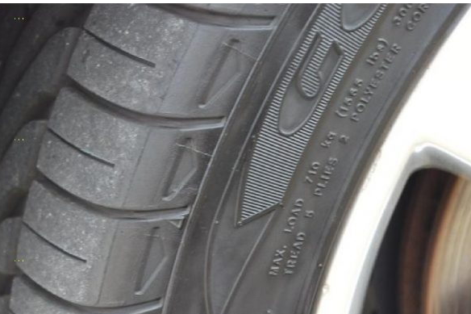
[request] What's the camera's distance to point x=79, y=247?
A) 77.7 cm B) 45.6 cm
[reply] B)
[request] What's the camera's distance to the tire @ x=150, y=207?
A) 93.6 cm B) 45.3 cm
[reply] B)
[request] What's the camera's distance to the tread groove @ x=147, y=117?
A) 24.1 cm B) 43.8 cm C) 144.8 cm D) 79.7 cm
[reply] B)
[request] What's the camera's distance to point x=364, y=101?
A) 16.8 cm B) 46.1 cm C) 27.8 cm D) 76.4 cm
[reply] B)
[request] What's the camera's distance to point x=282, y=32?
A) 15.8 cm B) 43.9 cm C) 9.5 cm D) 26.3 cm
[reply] B)
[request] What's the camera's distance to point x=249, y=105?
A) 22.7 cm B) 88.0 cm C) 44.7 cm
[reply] C)
